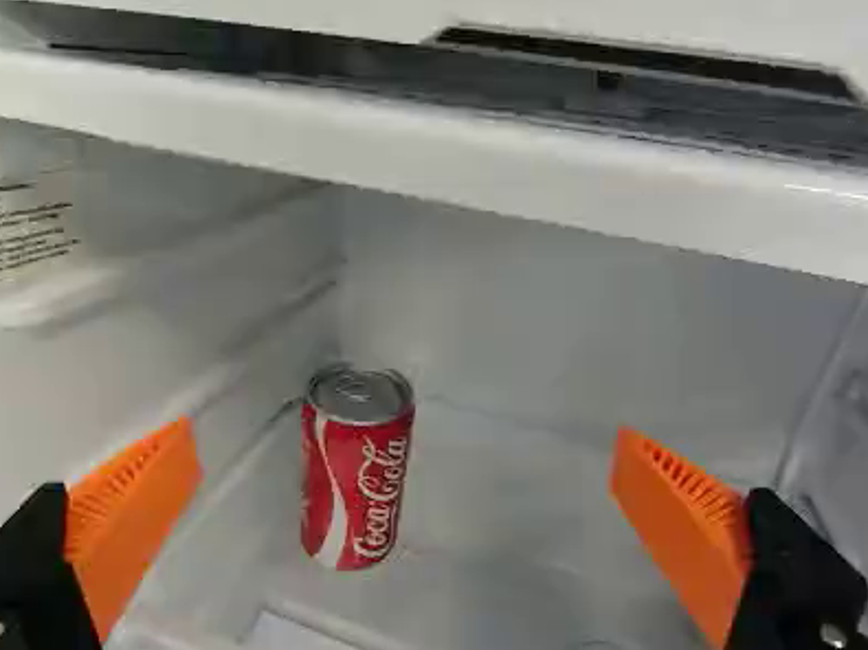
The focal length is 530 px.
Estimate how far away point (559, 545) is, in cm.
46.7
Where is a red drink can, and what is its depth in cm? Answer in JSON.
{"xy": [357, 497], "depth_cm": 26.8}
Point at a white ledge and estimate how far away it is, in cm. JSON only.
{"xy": [565, 178], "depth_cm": 10.6}
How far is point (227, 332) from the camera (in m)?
0.305
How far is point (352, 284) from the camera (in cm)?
44.3
